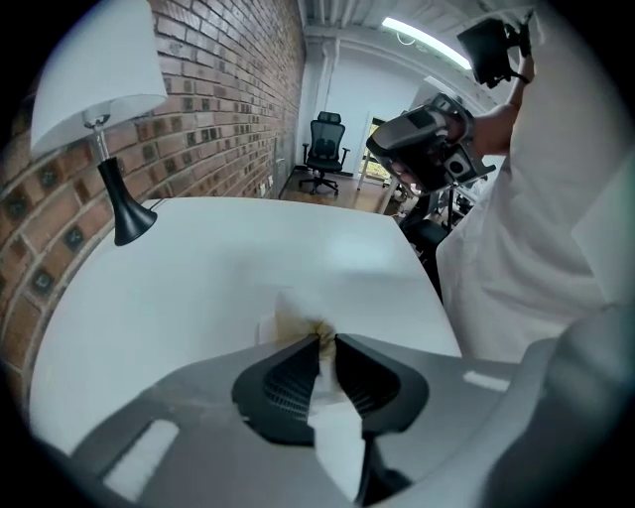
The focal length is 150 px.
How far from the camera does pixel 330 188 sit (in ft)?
7.546

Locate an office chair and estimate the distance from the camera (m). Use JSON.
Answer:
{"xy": [325, 149], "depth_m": 1.901}

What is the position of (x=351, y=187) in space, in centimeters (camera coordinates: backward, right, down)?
(-251.0, 52.9, -129.8)

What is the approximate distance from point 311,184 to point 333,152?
0.623 metres

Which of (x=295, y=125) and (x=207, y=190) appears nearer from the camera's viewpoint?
(x=207, y=190)

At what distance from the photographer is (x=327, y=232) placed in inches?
8.91

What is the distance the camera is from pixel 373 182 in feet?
9.432

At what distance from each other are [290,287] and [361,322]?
0.262 feet

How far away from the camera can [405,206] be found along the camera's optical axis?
224.9 centimetres

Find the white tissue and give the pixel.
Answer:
(289, 316)

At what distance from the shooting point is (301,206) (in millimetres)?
269

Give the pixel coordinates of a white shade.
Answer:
(95, 89)

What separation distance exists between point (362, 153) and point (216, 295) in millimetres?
3306

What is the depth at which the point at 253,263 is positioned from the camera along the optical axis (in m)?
0.164

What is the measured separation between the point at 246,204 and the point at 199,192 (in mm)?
410

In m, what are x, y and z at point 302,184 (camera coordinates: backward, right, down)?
(-2.262, -0.325, -1.218)

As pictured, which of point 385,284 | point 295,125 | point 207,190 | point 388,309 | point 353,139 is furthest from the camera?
point 353,139

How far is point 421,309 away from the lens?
157 mm

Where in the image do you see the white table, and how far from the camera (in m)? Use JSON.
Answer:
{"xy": [197, 268], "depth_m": 0.144}

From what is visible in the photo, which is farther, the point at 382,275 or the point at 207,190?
the point at 207,190

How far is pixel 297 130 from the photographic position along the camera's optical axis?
2129 millimetres
